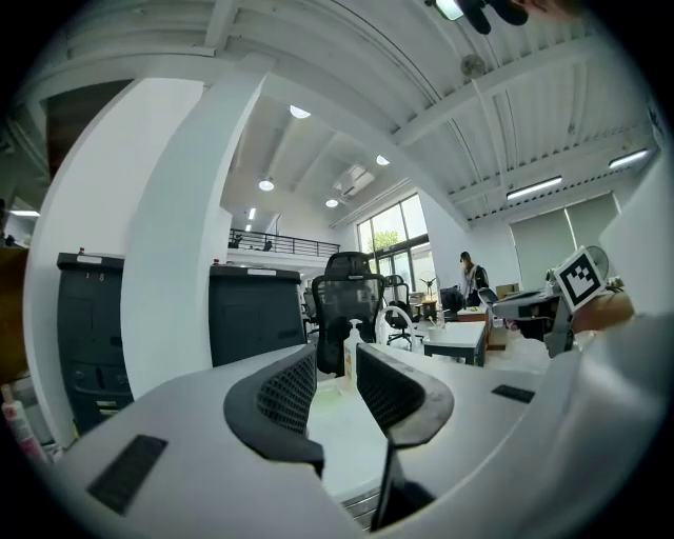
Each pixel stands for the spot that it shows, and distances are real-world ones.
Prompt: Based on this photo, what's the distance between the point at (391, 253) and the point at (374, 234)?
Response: 1.31 m.

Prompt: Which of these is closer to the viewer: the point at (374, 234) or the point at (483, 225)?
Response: The point at (483, 225).

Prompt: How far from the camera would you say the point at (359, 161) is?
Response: 5.32 m.

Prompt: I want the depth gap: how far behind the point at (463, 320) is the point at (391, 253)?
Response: 3.97 m.

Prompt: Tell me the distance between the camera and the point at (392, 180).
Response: 5.38 m.

